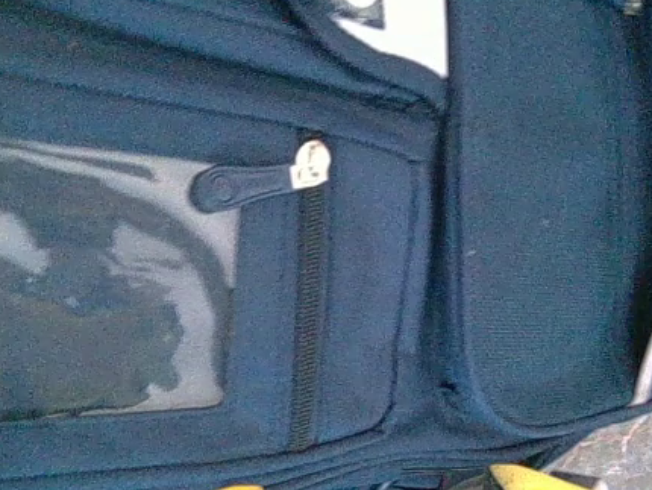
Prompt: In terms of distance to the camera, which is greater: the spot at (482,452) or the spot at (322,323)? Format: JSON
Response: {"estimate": "spot at (482,452)"}

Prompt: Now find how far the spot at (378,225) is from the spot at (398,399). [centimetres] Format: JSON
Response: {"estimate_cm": 7}

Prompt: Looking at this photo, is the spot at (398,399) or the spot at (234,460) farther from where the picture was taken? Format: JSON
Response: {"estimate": "spot at (398,399)"}

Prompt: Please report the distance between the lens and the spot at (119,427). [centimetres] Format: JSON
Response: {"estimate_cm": 18}

